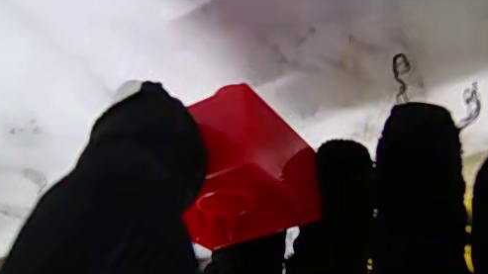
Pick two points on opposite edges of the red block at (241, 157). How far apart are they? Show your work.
Real size ≈ 3.5 cm
Edge pixels: (222, 88), (263, 235)
Size in pixels = √((263 - 222)² + (235 - 88)²) = 153 px
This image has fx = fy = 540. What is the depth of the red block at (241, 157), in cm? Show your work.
Distance = focal length · real size / size in pixels = 540 · 3.5 / 153 = 12.4 cm
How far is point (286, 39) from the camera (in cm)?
13.4
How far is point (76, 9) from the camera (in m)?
0.128
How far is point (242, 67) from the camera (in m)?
0.144
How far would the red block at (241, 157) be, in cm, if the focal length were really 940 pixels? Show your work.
Distance = focal length · real size / size in pixels = 940 · 3.5 / 153 = 21.5 cm
